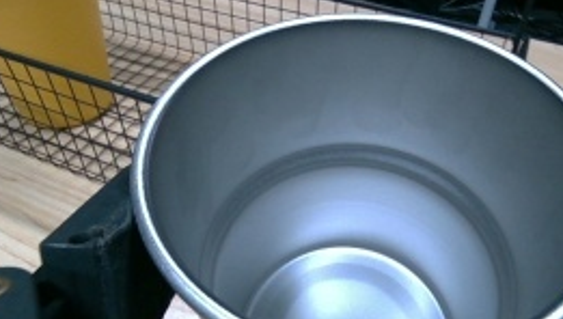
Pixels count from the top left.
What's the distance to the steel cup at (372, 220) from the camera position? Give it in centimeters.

Around 12.1 cm

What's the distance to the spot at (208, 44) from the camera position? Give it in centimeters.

Around 39.7 cm

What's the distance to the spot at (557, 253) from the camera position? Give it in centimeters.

Around 7.5 cm

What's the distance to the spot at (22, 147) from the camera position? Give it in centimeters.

Around 30.2 cm

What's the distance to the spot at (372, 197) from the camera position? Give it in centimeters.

Around 11.7 cm

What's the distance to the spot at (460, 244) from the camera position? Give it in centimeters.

Around 10.4 cm

